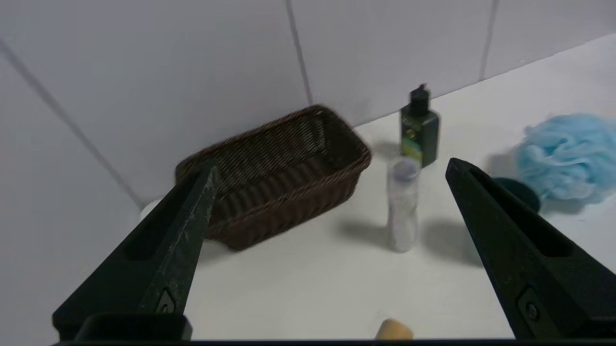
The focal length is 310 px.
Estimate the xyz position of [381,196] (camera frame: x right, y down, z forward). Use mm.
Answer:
(129, 43, 519)

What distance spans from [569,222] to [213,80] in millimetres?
582

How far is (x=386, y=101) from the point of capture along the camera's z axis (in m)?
0.673

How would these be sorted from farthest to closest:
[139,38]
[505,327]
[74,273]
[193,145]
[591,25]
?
[591,25]
[193,145]
[139,38]
[74,273]
[505,327]

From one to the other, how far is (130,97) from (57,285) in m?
0.295

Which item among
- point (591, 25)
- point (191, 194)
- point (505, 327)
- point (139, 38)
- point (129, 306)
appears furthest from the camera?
point (591, 25)

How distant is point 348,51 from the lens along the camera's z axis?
1.888ft

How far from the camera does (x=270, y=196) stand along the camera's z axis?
1.857 feet

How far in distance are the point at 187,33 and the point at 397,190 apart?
390 millimetres

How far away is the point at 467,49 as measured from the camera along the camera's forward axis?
652mm

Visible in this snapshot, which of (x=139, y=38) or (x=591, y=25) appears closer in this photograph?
(x=139, y=38)

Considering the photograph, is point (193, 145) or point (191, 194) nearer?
point (191, 194)

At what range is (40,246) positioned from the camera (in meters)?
0.378

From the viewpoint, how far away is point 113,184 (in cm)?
57.7

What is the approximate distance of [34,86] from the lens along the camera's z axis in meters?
0.450

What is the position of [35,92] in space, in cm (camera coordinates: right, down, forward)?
(-40.3, -11.8, 45.9)

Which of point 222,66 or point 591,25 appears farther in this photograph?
point 591,25

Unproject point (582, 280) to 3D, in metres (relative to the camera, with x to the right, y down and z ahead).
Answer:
(0.061, 0.024, 0.067)

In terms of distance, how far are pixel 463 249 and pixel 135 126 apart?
22.20 inches

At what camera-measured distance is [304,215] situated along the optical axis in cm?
50.1

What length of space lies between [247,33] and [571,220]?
0.554 meters

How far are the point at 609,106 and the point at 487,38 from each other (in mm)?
250

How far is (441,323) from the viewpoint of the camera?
0.365m
